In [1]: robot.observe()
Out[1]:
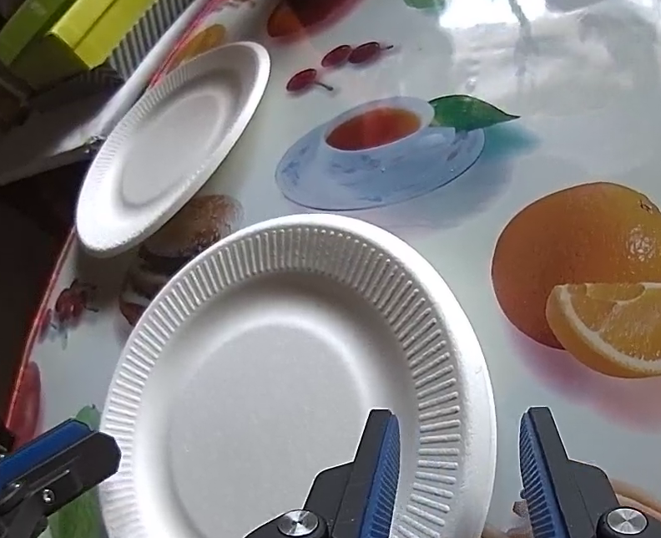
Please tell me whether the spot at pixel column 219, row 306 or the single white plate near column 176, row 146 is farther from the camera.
single white plate near column 176, row 146
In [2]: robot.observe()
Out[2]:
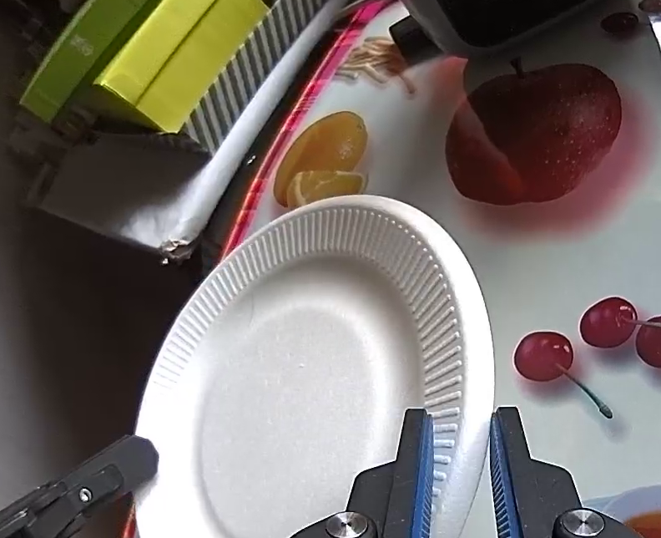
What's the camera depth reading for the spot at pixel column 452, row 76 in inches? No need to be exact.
10
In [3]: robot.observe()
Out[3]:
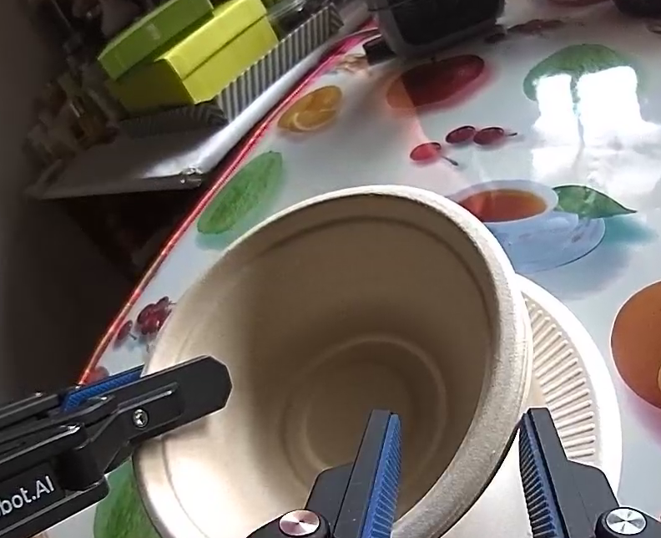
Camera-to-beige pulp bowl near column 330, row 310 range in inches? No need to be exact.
8
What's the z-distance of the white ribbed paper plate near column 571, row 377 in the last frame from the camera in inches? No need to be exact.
6
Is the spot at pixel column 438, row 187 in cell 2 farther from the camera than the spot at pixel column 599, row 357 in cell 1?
Yes
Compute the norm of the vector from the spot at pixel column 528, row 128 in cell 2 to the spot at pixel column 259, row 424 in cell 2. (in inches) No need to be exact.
7
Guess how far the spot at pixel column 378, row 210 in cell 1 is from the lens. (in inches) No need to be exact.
8
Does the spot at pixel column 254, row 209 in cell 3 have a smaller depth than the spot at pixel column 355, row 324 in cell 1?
No
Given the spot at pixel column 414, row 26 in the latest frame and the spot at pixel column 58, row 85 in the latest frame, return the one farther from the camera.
spot at pixel column 58, row 85 in the latest frame
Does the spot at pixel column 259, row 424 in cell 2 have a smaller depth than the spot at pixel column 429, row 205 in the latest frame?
No
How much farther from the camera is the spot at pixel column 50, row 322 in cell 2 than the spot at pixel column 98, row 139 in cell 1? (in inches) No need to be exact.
18
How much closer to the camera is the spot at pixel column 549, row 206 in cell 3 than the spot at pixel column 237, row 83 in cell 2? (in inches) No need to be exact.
6
